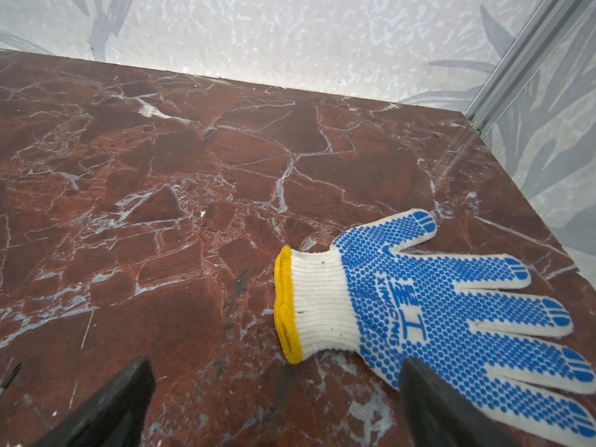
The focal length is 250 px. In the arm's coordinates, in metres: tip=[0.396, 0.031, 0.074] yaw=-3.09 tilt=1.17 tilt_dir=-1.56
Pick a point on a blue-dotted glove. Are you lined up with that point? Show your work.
Blue-dotted glove: pixel (428, 309)
Where the gripper would land if it went straight down: (259, 397)
Offset right in the picture ~ 0.120 m
Offset up in the picture ~ 0.051 m
Picture right, in the arm's axes = (cos(yaw), sin(yaw)) = (cos(-3.09), sin(-3.09)) = (-0.999, -0.052)
Picture up, in the arm's axes = (-sin(yaw), cos(yaw)) = (0.052, -0.999)
Move = offset right * picture right + offset up * picture up = 0.120 * (-0.999, -0.052) + 0.051 * (0.052, -0.999) = (-0.117, -0.057) m
Goal = tip + move = (0.396, 0.031) + (-0.117, -0.057) = (0.279, -0.026) m
Length of the move = sqrt((-0.117)**2 + (-0.057)**2) = 0.130 m
Lined up (within 0.02 m)? 0.130 >= 0.02, so no
